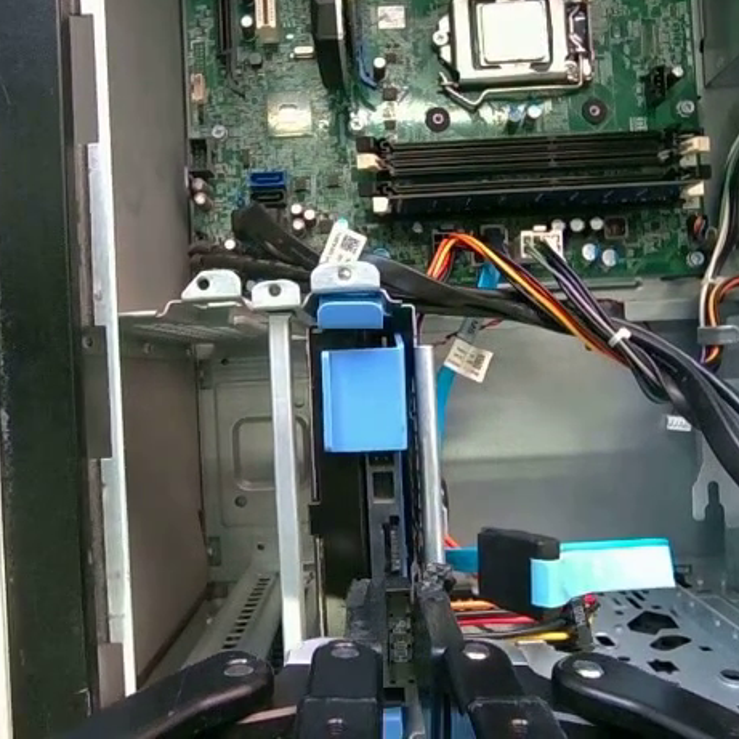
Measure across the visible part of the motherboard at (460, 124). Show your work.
Actual span ≈ 24.4 cm
Edge pixels: (189, 124), (699, 124)
Span in the image = 699 - 189 = 510 px
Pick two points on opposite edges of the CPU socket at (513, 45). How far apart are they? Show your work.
Actual span ≈ 7.4 cm
Edge pixels: (437, 52), (591, 38)
Span in the image = sqrt((591 - 437)^2 + (52 - 38)^2) = 155 px
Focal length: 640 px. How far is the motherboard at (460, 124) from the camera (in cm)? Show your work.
Depth = focal length * actual span / span in the image = 640 * 24.4 / 510 = 30.6 cm
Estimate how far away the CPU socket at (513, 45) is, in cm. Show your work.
Depth = focal length * actual span / span in the image = 640 * 7.4 / 155 = 30.6 cm
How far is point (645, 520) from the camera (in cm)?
31.6
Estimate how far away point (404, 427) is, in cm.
16.3
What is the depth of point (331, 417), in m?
0.162
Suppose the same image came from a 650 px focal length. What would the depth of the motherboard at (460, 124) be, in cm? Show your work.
Depth = focal length * actual span / span in the image = 650 * 24.4 / 510 = 31.1 cm
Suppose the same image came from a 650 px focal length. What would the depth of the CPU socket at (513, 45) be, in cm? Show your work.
Depth = focal length * actual span / span in the image = 650 * 7.4 / 155 = 31.0 cm
